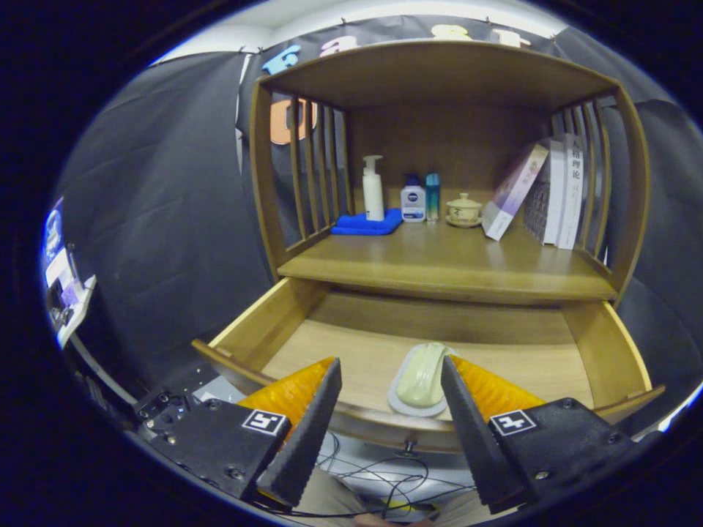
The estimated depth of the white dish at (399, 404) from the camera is 0.22m.
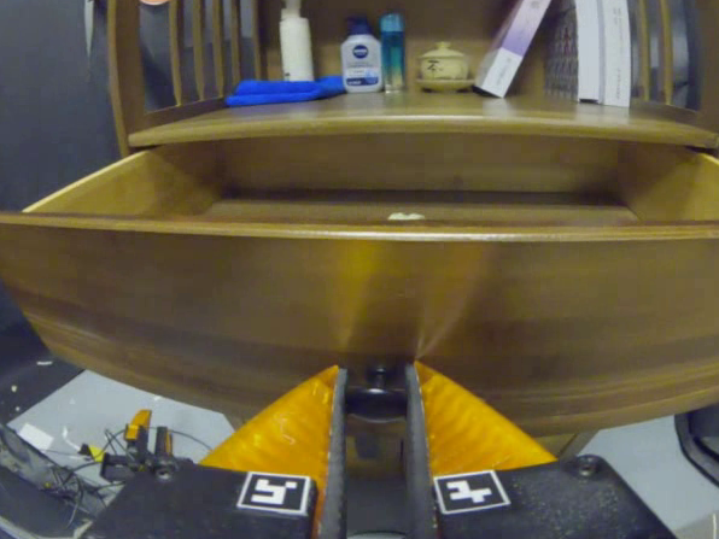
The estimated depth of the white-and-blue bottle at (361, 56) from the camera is 0.49m.
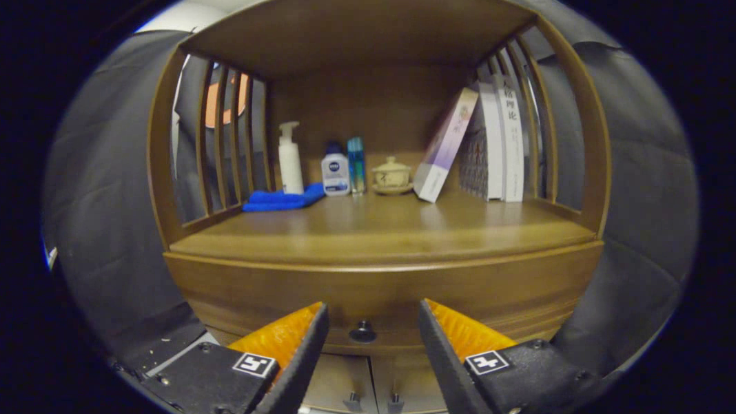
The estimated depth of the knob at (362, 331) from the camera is 0.17m.
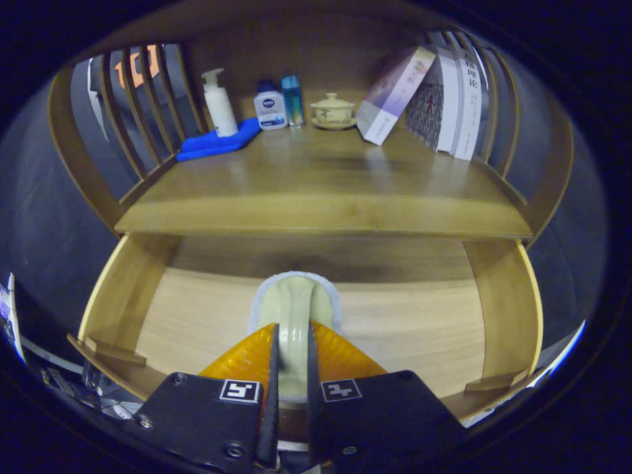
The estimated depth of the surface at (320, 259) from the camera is 0.30m.
